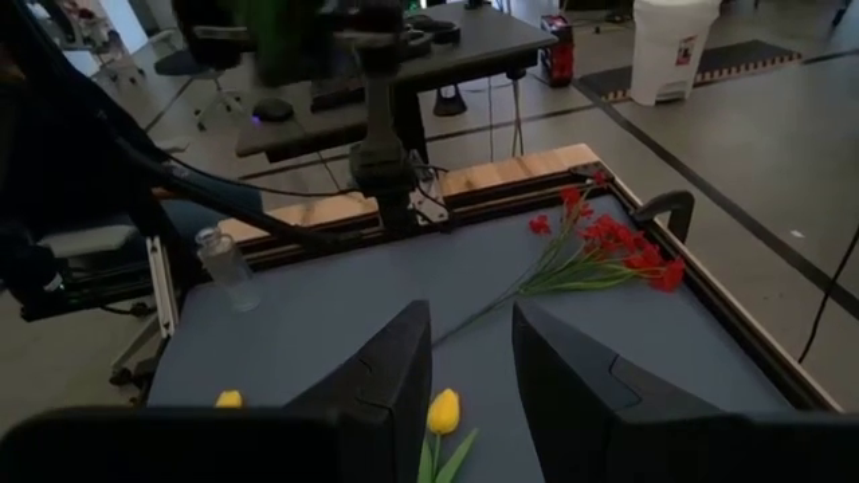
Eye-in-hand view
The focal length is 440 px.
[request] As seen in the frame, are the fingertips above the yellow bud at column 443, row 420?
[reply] Yes.
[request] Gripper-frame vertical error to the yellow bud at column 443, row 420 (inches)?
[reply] 11.2 in down.
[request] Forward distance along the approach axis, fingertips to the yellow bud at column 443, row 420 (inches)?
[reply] Roughly 10.8 in.
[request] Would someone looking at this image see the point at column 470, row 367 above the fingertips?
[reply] No.
